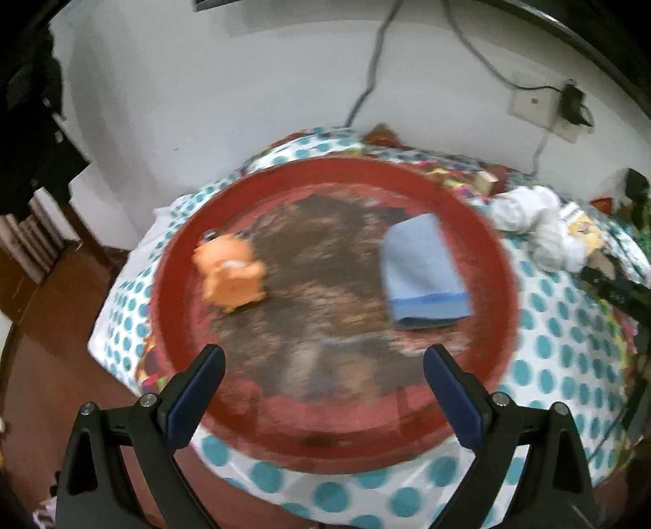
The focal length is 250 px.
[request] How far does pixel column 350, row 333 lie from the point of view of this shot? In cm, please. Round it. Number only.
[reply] 20
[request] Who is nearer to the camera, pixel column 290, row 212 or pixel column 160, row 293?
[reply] pixel column 160, row 293
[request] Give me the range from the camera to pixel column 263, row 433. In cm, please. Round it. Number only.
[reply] 15
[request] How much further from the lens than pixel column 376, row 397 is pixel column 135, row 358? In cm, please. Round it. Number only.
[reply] 15
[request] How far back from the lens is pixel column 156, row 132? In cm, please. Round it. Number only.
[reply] 48
